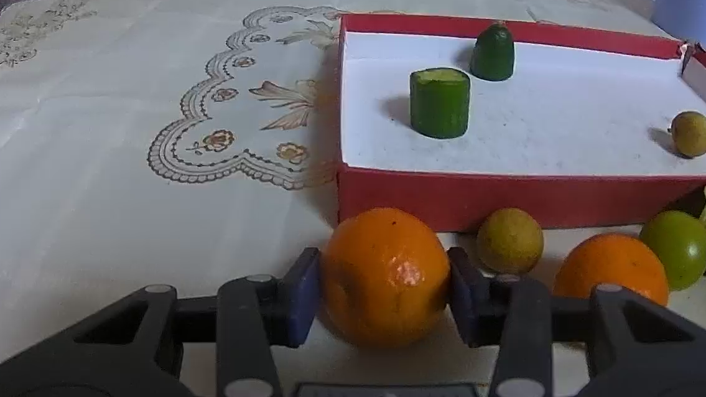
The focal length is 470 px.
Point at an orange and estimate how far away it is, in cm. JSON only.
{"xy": [387, 277], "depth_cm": 12.5}
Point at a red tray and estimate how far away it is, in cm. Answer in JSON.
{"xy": [580, 196], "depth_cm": 18.5}
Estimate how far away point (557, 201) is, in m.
0.18
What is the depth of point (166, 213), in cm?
19.1
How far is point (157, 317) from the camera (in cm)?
7.9
